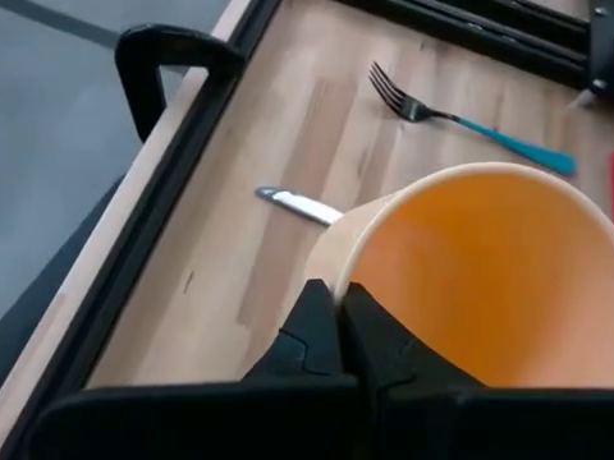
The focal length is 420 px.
What is the depth value of point (590, 191), in millimeters? No need to be exact. Spell it out.
Answer: three hundred sixty-six millimetres
Point (511, 82) to point (590, 191), how far, in millimeters? No need to be exact. Spell it out.
Answer: one hundred twenty-nine millimetres
Which is further into the scene, point (280, 266) or point (511, 82)?
Answer: point (511, 82)
Is point (535, 81) less than 600 millimetres away from where the picture was taken?
Answer: yes
depth of point (554, 26)
(in millimeters) No need to be exact. Spell it out.
Answer: four hundred twenty-four millimetres
